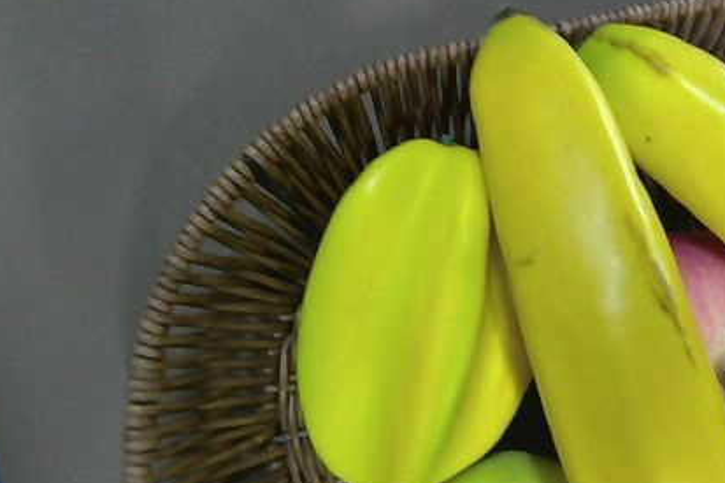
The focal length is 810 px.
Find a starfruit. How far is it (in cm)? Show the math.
Pixel: (413, 364)
Opposite edges: (363, 171), (438, 482)
Span in pixels = √((438 − 363)² + (482 − 171)²) = 320 px
Physical span ≈ 8.9 cm
Distance from the camera = focal length × physical span / span in pixels = 810 × 8.9 / 320 = 22.5 cm
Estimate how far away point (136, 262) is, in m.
0.268
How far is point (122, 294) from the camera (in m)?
0.266
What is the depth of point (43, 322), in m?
0.262
